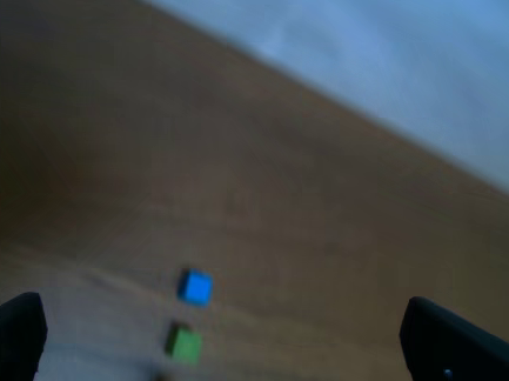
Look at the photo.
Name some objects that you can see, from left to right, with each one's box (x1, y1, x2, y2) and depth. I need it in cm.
- green cube: [168, 326, 202, 365], 38.8 cm
- blue cube: [180, 270, 212, 306], 41.4 cm

